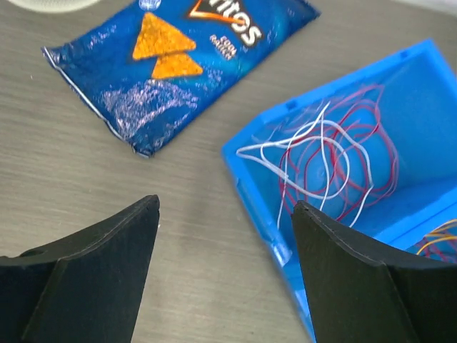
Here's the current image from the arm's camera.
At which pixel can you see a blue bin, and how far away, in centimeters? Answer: 258,207, 29.1 cm
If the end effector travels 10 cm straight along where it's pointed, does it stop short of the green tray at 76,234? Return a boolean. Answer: I can't tell, because I don't see any green tray.
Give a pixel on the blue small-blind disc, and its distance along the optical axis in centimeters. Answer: I can't find the blue small-blind disc in this picture.
